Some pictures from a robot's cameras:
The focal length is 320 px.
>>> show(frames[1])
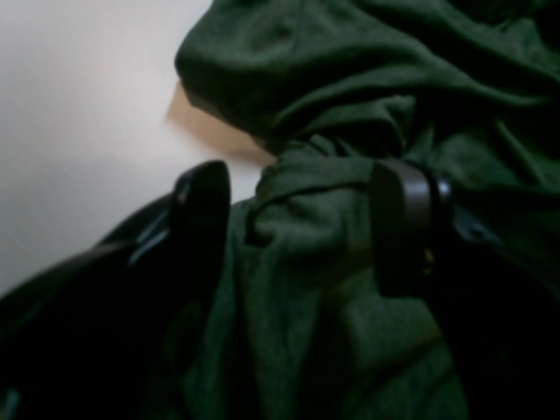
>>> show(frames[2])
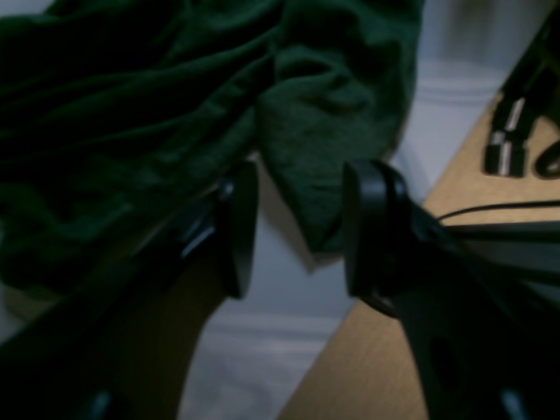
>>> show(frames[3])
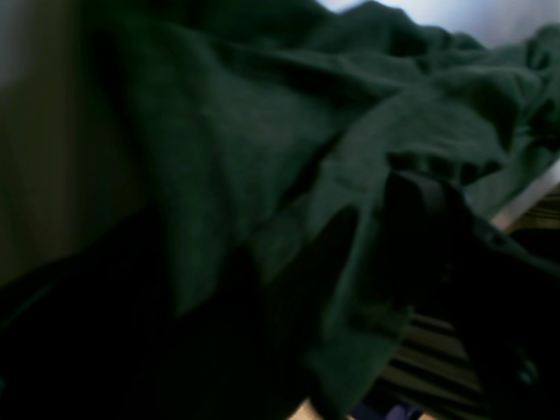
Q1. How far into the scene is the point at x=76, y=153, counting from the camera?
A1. 8.4 centimetres

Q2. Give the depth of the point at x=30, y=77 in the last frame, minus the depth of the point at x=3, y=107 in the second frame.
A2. -15.6 centimetres

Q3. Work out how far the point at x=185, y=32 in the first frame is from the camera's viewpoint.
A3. 17.2 centimetres

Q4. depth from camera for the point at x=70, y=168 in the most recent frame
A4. 8.4 centimetres

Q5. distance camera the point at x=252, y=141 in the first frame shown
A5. 16.0 centimetres

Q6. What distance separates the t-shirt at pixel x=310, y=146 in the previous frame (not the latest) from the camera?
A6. 22.4 centimetres

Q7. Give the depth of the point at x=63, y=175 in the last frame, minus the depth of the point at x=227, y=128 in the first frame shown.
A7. -7.9 centimetres

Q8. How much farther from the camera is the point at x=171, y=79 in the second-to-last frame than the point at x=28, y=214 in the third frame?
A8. 14.7 centimetres

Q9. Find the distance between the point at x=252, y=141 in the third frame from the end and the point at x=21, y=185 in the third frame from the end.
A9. 10.3 centimetres

